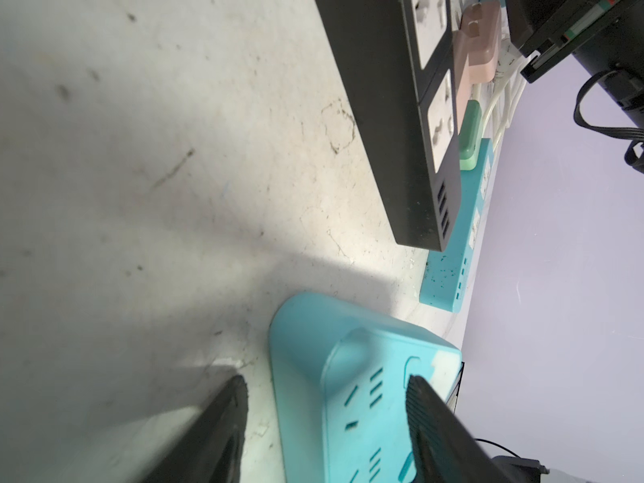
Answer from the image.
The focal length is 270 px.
Distance and direction, both horizontal and vertical, from the gripper's aim to the triangular teal power strip at column 328, row 355? No need to be exact.
=> left by 0.00 metres, up by 0.02 metres
what depth is the triangular teal power strip at column 328, row 355 at
No need to be exact.
=> 0.08 metres
